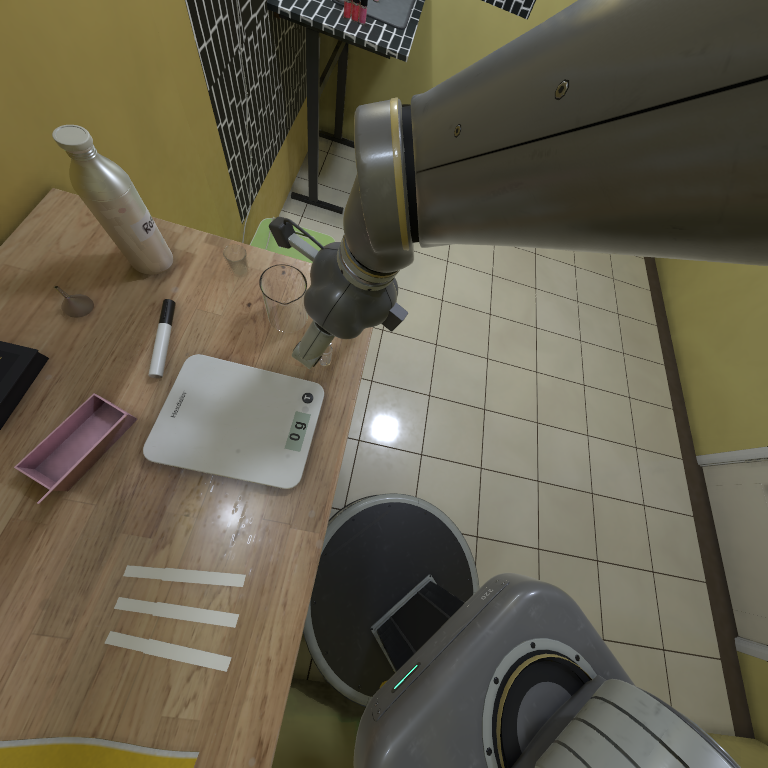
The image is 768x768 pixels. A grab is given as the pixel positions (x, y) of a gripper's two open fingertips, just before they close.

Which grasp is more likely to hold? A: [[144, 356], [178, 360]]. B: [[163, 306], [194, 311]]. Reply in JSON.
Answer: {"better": "A", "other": "off_balance"}

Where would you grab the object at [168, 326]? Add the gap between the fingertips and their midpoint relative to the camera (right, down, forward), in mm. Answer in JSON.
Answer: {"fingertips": [[152, 339], [178, 340]], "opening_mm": 37, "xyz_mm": [-352, -71, 508]}

